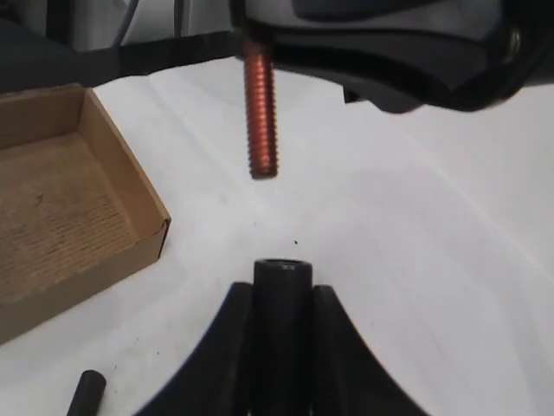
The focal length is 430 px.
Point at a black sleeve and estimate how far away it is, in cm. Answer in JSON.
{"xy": [282, 275], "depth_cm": 11.3}
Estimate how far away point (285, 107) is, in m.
0.569
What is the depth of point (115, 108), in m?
0.439
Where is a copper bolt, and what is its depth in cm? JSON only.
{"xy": [259, 112], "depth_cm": 10.8}
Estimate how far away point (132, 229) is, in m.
0.343
